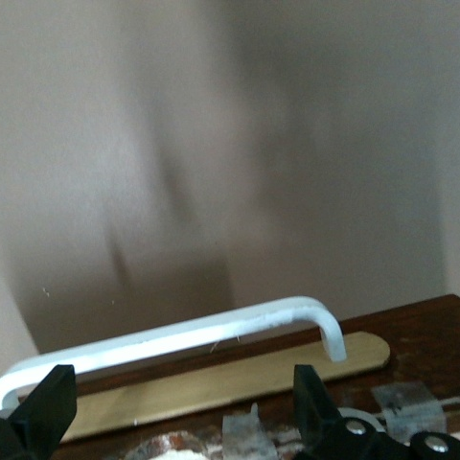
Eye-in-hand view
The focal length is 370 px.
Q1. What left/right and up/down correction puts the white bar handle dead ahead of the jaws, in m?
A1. right 0.022 meters, then up 0.023 meters

